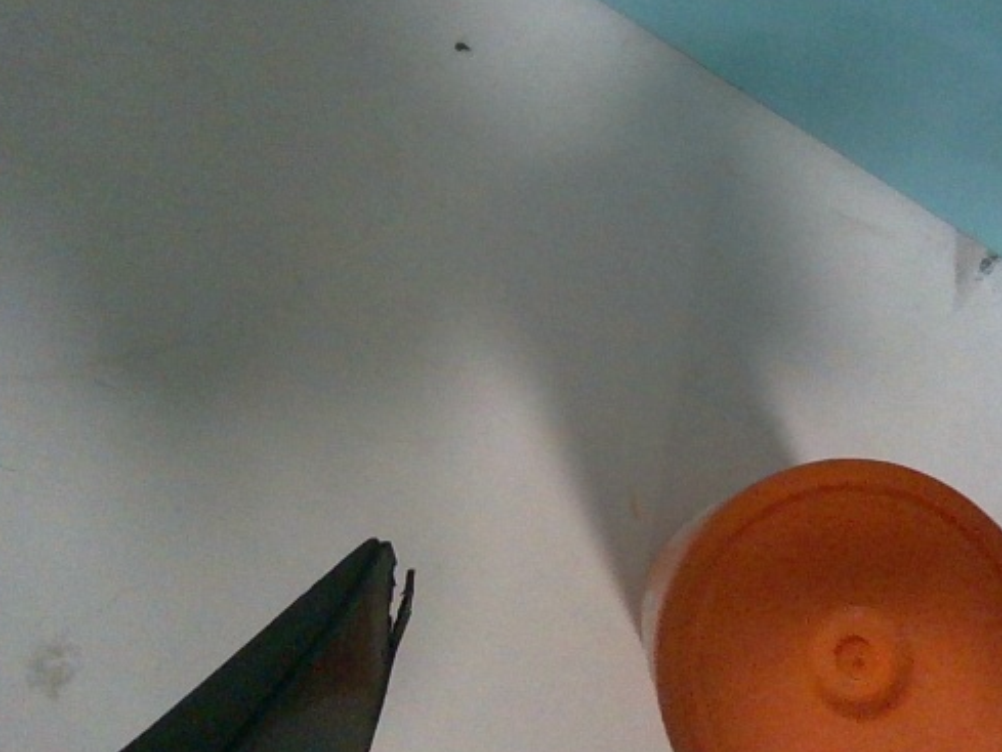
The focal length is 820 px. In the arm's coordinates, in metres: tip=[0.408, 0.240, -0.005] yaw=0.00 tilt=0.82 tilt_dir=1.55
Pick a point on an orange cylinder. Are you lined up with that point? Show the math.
Orange cylinder: pixel (849, 652)
Where the gripper would land if lowered vertically: (689, 547)
Offset right in the image ~ 0.017 m
Offset up in the image ~ -0.012 m
Image right, in the arm's axes = (cos(yaw), sin(yaw)) = (cos(0.00), sin(0.00)) = (1.000, 0.000)
Image up, in the arm's axes = (-sin(yaw), cos(yaw)) = (0.000, 1.000)
Move = offset right * image right + offset up * image up = 0.017 * (1.000, 0.000) + (-0.012) * (0.000, 1.000) = (0.017, -0.012) m
New position = tip + move = (0.408, 0.240) + (0.017, -0.012) = (0.425, 0.228) m
Distance to move = sqrt(0.017**2 + (-0.012)**2) = 0.021 m
Lined up (within 0.02 m)? 0.021 >= 0.02, so no
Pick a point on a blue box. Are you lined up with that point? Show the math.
Blue box: pixel (953, 27)
Where the gripper would land if lowered vertically: (689, 547)
Offset right in the image ~ 0.044 m
Offset up in the image ~ 0.081 m
Image right, in the arm's axes = (cos(yaw), sin(yaw)) = (cos(0.00), sin(0.00)) = (1.000, 0.000)
Image up, in the arm's axes = (-sin(yaw), cos(yaw)) = (0.000, 1.000)
Move = offset right * image right + offset up * image up = 0.044 * (1.000, 0.000) + 0.081 * (0.000, 1.000) = (0.044, 0.081) m
New position = tip + move = (0.408, 0.240) + (0.044, 0.081) = (0.452, 0.321) m
Distance to move = sqrt(0.044**2 + 0.081**2) = 0.092 m
Lined up (within 0.02 m)? 0.092 >= 0.02, so no
